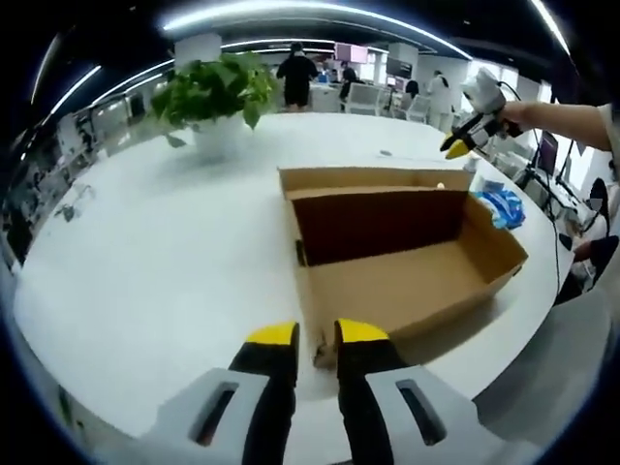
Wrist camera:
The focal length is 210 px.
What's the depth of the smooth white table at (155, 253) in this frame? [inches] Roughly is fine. Roughly 10 inches.
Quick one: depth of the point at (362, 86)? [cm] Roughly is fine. Roughly 215 centimetres.
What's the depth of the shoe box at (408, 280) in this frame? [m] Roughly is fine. Roughly 0.25 metres.
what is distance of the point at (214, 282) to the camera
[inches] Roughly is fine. Roughly 9 inches.
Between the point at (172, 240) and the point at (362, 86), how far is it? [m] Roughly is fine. Roughly 2.79 metres.
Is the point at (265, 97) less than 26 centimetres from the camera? No.
